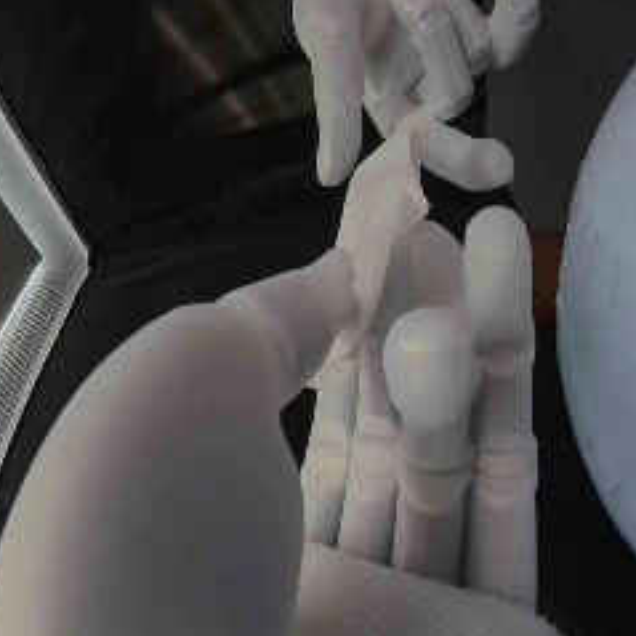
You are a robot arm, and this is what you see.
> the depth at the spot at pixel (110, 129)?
About 1152 mm from the camera.
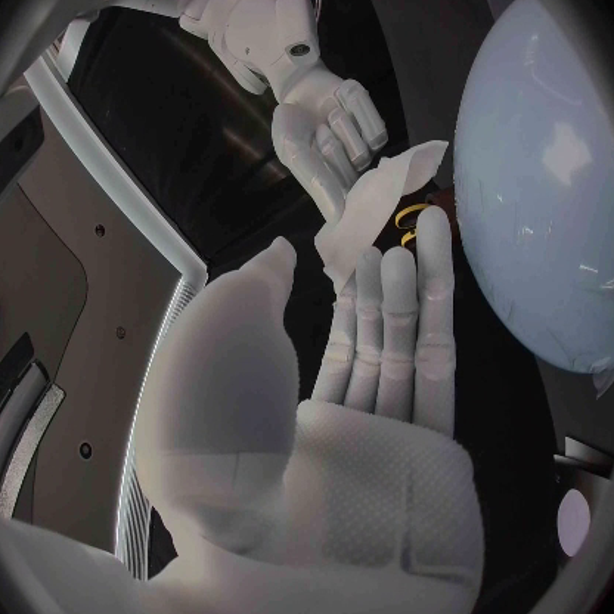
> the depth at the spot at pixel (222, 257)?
About 1558 mm from the camera.
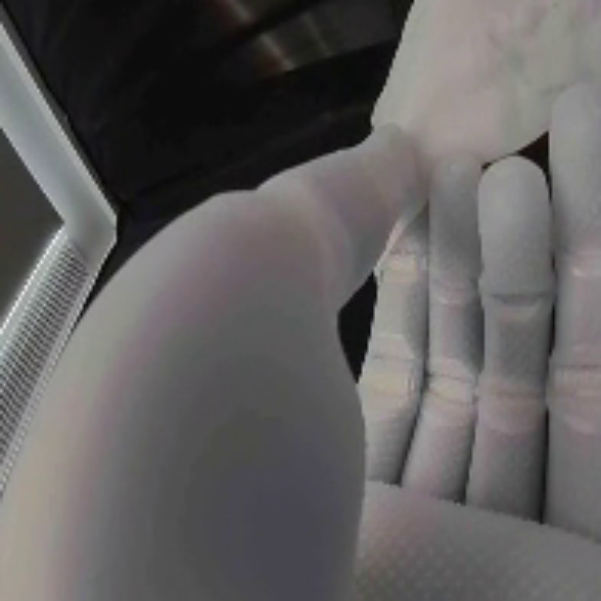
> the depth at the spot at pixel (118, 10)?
About 1119 mm from the camera.
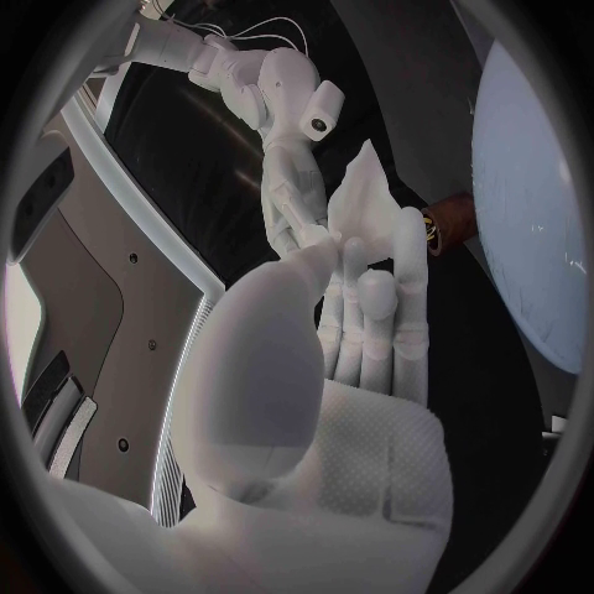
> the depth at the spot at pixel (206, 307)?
About 1404 mm from the camera.
